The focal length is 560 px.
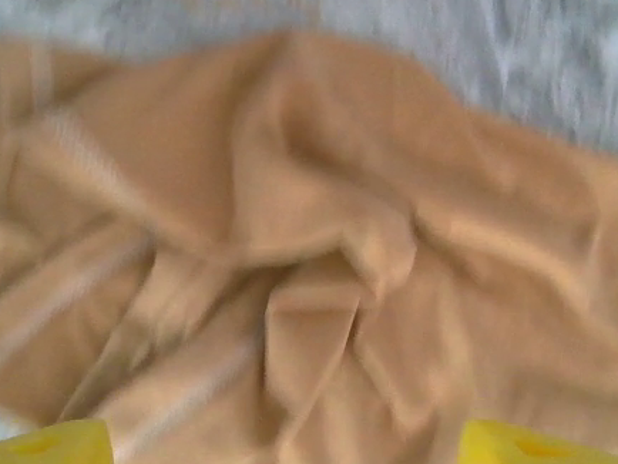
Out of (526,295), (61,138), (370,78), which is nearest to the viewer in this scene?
(61,138)

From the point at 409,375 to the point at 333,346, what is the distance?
0.040 meters

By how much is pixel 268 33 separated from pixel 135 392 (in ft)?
0.441

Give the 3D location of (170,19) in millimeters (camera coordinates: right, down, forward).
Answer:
(-49, -74, 193)

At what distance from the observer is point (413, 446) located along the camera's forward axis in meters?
0.217

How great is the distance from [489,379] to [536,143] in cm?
10.1

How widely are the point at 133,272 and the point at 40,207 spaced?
3.9 cm

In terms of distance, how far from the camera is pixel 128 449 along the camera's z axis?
181mm

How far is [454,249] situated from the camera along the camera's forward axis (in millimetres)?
217

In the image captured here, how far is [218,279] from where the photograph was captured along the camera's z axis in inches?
7.50

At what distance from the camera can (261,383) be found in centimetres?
18.9

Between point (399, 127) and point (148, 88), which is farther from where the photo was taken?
point (399, 127)

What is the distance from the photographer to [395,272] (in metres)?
0.192

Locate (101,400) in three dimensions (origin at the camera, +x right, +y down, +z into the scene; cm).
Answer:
(-7.1, 5.8, 18.6)

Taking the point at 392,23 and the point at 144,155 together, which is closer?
the point at 144,155

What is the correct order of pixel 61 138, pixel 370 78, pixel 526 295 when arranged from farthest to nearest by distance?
pixel 526 295, pixel 370 78, pixel 61 138

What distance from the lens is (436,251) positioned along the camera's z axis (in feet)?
0.708

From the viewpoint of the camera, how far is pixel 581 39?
243mm

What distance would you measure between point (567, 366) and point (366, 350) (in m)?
0.106

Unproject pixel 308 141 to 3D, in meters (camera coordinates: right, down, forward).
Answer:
(0.000, -0.031, 0.196)

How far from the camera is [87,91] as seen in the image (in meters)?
0.182

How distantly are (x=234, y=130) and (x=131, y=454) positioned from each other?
4.49 inches

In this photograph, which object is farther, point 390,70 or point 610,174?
point 610,174
